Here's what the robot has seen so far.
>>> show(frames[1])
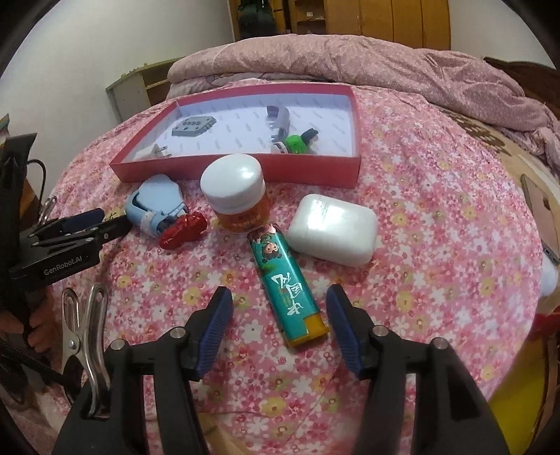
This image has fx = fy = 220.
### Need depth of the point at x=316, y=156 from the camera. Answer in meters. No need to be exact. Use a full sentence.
The camera sees the point at x=316, y=156 at a depth of 0.14 m.

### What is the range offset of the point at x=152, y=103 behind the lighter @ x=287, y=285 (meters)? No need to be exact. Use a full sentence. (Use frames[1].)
The camera's distance to the point at x=152, y=103 is greater than its distance to the lighter @ x=287, y=285 by 0.98 m.

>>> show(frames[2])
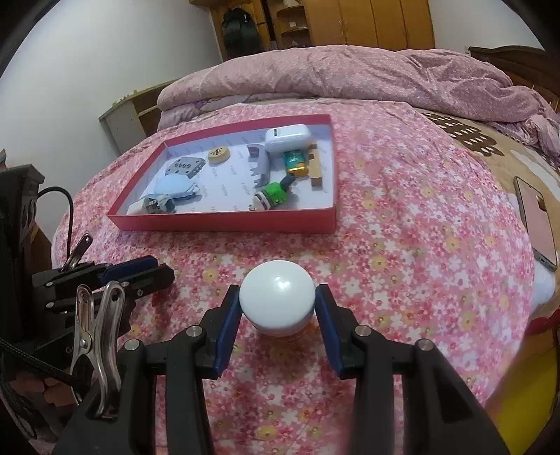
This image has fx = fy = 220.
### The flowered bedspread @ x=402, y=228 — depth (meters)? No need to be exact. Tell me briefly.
The depth at the flowered bedspread @ x=402, y=228 is 0.16 m.

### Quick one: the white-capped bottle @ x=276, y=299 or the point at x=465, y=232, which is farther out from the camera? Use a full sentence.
Seen from the camera, of the point at x=465, y=232 and the white-capped bottle @ x=276, y=299 the further one is the point at x=465, y=232.

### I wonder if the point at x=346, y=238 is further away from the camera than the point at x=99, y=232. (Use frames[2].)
no

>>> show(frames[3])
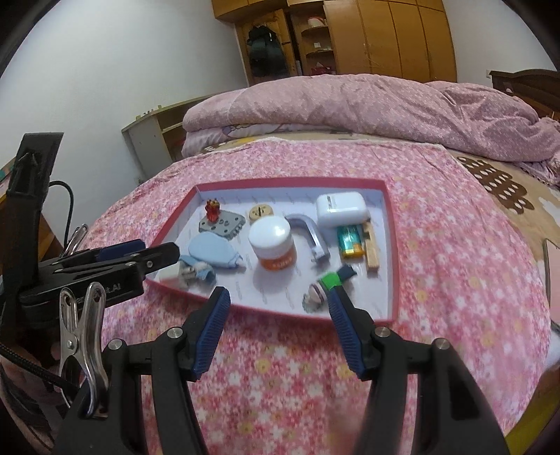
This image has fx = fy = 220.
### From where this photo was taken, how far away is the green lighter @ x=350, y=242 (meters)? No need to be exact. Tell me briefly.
The depth at the green lighter @ x=350, y=242 is 0.21 m.

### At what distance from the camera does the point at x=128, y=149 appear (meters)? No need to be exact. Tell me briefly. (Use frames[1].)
The point at x=128, y=149 sits 0.22 m from the camera.

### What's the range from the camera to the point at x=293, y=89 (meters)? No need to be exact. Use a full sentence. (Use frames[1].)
Along the camera's viewing axis, the point at x=293, y=89 is 0.25 m out.

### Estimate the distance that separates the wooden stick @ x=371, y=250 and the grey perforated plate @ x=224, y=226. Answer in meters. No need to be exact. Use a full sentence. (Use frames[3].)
The wooden stick @ x=371, y=250 and the grey perforated plate @ x=224, y=226 sit about 0.18 m from each other.

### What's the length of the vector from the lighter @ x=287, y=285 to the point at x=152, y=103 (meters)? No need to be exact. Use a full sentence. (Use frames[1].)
Measured point to point, the lighter @ x=287, y=285 and the point at x=152, y=103 are 1.63 m apart.

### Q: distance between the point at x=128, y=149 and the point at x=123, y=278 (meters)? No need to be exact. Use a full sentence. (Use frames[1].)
A straight line from the point at x=128, y=149 to the point at x=123, y=278 would be 0.19 m long.

